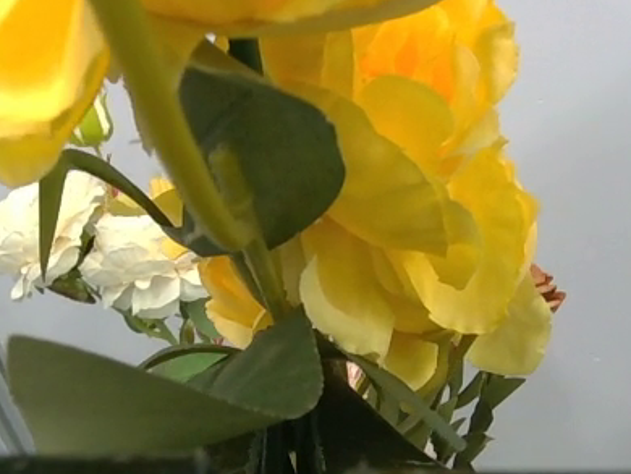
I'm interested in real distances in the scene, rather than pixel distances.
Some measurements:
Prompt: Now find how far the spot at [628, 220] is from the spot at [368, 217].
Response: About 53 cm.

Prompt: Which one is deeper in the image, the spot at [492, 308] or the spot at [628, 220]?
Response: The spot at [628, 220].

Prompt: What depth does the camera see the spot at [322, 447] at?
Response: About 8 cm.

Prompt: how far away is the spot at [570, 188] from the camera in this shot
Response: About 55 cm.

Prompt: Estimate how far from the lens the spot at [563, 385] is.
Response: About 65 cm.

Prompt: The spot at [368, 217] is how far from the camera?
Response: About 10 cm.

Prompt: what depth is the spot at [423, 240] at
Response: About 10 cm.

Prompt: Please estimate how far the spot at [322, 447] lies from the spot at [563, 385].
Response: About 63 cm.

